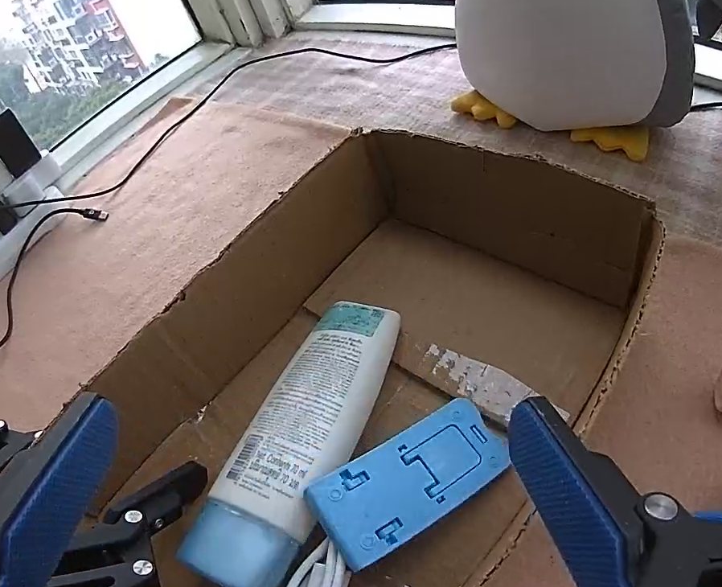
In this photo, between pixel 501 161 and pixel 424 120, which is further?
pixel 424 120

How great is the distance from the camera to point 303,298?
270 mm

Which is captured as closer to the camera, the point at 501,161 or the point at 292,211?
the point at 501,161

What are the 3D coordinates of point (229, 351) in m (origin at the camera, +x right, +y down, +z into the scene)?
(-0.066, 0.030, 0.245)

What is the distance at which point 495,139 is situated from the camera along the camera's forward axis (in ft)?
1.078

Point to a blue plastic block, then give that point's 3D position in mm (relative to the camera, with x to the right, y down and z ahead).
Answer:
(414, 481), at (21, 70, 175)

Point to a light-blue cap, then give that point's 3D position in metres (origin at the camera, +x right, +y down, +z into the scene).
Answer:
(242, 550), at (-0.041, 0.094, 0.160)

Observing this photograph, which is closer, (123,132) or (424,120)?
(424,120)

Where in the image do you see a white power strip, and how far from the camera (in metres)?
[20, 240], 0.400 metres

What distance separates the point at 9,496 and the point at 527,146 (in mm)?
334

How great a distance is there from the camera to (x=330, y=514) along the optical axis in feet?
0.539

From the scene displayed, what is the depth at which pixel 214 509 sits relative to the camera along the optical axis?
0.568 ft

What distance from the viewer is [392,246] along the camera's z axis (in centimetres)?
27.8

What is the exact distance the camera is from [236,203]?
0.356 metres

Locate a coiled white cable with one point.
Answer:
(317, 581)

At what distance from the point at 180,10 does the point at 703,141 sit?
1.967ft

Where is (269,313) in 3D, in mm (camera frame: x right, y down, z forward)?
(-47, 10, 255)

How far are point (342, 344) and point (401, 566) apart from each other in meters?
0.098

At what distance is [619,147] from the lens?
0.284 m

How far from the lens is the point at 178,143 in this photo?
0.453 meters

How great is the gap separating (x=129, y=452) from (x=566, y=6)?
0.343 m

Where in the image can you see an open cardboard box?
(623, 336)
